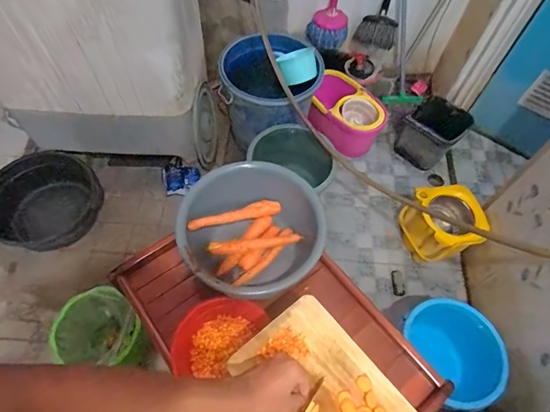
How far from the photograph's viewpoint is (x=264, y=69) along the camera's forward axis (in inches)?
64.65

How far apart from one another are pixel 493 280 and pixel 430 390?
73.6cm

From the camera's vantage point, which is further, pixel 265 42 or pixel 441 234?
pixel 265 42

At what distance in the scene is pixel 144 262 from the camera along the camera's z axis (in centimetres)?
84.0

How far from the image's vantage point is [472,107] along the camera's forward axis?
1776 millimetres

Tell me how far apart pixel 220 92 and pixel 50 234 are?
90.5 centimetres

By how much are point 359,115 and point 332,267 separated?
1094mm

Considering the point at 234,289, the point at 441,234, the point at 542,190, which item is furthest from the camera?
the point at 441,234

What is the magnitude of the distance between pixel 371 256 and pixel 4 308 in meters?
1.45

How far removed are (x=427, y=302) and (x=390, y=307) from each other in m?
0.35

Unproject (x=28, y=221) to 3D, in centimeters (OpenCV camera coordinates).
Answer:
(-100.7, 6.4, 148.3)

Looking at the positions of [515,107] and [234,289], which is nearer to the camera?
[234,289]

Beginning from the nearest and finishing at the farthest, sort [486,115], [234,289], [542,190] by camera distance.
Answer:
[234,289], [542,190], [486,115]

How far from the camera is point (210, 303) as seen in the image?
76.6cm

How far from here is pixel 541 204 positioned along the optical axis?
110.3cm

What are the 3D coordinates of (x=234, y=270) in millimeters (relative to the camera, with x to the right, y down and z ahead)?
(-94, 148, 837)

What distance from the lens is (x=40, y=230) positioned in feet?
4.87

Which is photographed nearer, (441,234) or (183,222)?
(183,222)

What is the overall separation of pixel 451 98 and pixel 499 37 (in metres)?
0.36

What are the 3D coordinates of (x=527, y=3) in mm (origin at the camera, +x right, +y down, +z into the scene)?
(944, -756, 1359)

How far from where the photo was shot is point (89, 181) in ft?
4.94

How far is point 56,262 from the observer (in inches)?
57.21

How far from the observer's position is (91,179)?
150.5 cm
